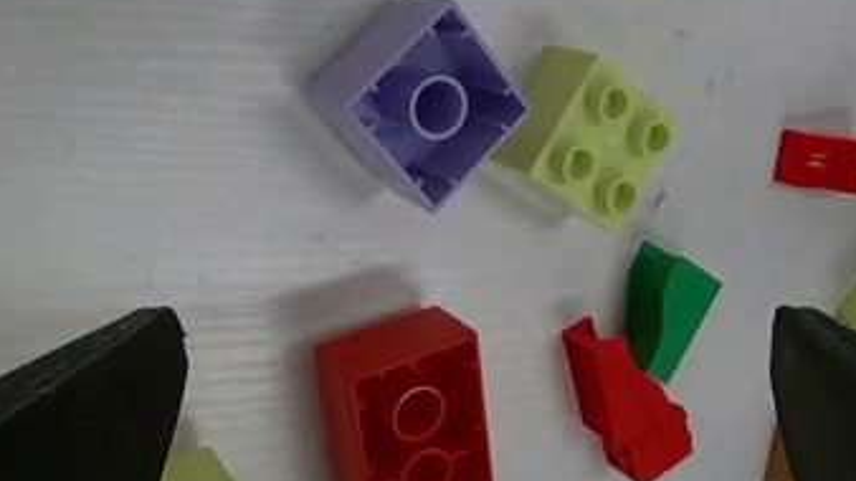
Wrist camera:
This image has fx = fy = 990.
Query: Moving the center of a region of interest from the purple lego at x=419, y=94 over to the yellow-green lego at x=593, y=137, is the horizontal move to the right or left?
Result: right
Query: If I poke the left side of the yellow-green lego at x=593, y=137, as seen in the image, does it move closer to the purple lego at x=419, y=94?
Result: no
